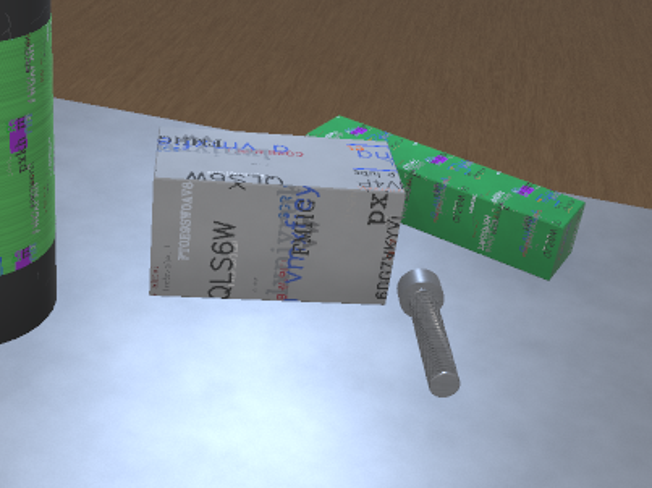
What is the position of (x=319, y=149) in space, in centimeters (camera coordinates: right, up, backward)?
(-0.3, 5.3, -54.2)

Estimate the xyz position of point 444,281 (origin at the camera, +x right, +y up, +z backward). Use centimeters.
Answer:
(7.0, -2.3, -57.6)

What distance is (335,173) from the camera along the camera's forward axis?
51.9 centimetres

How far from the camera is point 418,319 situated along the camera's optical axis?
0.511 meters

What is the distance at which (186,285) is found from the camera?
0.526m

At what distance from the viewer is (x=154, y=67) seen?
2.825 metres

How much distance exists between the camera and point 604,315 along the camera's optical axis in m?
0.565

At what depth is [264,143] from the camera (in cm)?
54.1

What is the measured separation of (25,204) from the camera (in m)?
0.451

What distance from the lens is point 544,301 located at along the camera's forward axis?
0.571 m

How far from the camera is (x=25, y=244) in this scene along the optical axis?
462 mm
